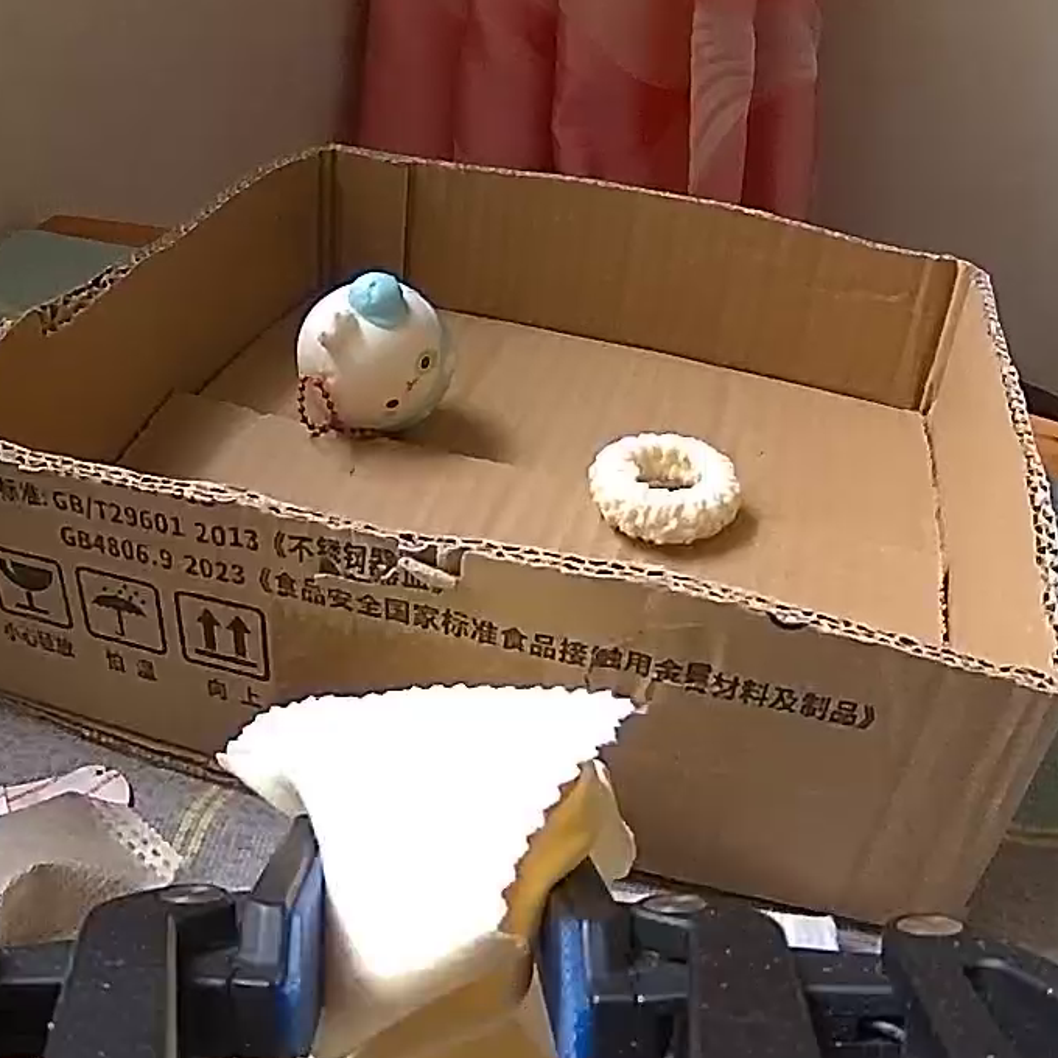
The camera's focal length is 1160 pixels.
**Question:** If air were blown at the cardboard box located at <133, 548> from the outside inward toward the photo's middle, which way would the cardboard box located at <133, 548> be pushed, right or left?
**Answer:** right

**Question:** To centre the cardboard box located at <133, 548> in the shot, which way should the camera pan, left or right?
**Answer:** left

